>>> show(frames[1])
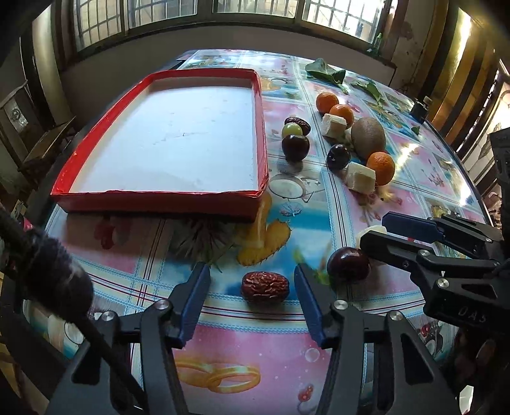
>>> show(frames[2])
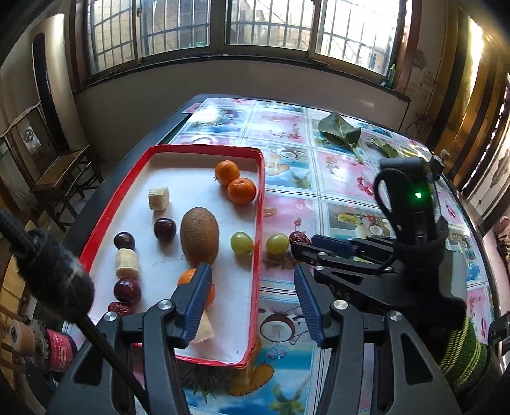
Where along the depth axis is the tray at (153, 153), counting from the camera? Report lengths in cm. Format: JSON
{"result_cm": 29.9}

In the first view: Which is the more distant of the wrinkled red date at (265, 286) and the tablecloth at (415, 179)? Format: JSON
{"result": "tablecloth"}

